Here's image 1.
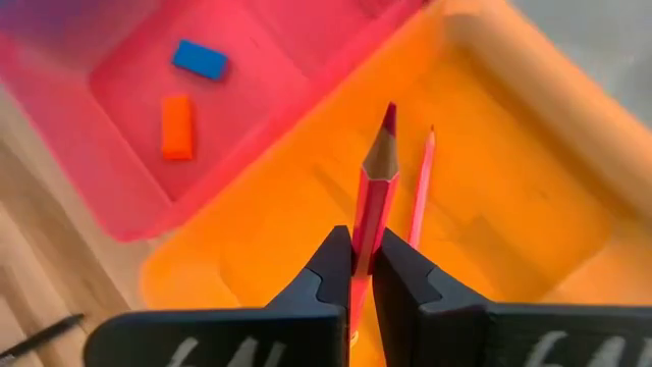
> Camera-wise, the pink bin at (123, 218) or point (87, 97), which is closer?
The pink bin at (123, 218).
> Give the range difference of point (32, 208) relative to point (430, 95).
4.6 cm.
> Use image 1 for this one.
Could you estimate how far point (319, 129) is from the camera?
21.8 cm.
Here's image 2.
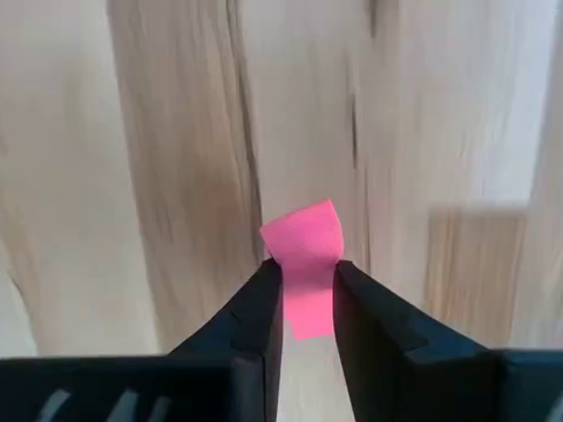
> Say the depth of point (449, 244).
13.0 cm.
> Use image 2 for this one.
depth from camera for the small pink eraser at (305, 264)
10.1 cm.
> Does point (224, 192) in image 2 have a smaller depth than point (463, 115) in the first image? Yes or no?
Yes.
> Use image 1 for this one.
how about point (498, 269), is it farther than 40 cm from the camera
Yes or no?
No.
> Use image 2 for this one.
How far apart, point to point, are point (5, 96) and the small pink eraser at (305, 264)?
11.3 cm.
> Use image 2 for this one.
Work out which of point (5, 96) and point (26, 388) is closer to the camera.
Point (26, 388).
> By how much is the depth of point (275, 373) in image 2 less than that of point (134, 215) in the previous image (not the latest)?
14.3 cm.
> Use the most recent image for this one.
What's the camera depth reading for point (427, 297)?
13.6 cm.
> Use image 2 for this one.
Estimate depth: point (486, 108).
11.7 cm.
